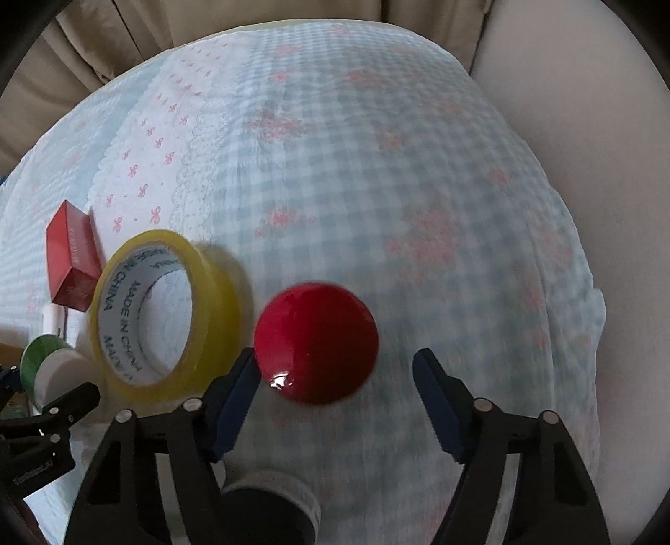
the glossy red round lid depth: 11 centimetres.
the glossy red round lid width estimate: 5 centimetres.
